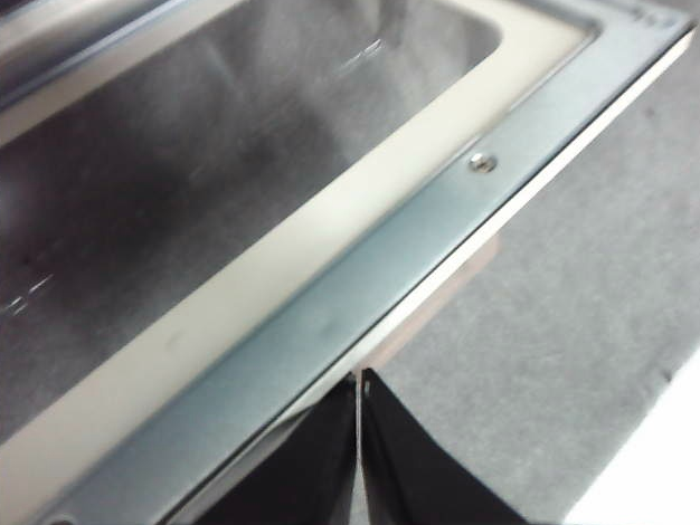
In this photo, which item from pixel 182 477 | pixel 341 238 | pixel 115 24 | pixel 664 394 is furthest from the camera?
pixel 664 394

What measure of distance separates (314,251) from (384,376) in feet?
0.443

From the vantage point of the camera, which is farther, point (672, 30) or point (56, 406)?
point (672, 30)

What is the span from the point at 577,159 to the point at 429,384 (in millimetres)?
163

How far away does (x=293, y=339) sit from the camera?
0.118 metres

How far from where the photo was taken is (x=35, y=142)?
209 mm

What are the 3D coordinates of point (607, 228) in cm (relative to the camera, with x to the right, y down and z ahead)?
(15.4, -2.0, 30.3)

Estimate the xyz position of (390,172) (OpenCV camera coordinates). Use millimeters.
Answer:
(12, -26, 144)

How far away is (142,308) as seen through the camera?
0.604ft

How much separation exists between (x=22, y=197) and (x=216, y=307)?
12.7 centimetres

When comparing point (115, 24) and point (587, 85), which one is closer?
point (587, 85)

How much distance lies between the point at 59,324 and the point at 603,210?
287 mm

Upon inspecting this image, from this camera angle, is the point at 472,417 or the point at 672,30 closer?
the point at 672,30

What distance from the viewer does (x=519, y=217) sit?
286mm

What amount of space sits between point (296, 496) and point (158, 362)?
0.065 metres

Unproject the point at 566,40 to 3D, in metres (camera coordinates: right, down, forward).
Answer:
(0.068, -0.070, 0.160)

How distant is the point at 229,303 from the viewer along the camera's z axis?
129mm

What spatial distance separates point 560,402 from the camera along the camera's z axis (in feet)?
0.912

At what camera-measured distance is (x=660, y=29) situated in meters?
0.151

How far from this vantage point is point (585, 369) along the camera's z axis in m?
0.285

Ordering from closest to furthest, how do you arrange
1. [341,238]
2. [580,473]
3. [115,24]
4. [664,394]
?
1. [341,238]
2. [115,24]
3. [580,473]
4. [664,394]

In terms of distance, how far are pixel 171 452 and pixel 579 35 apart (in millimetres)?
165

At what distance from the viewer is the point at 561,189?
0.973ft
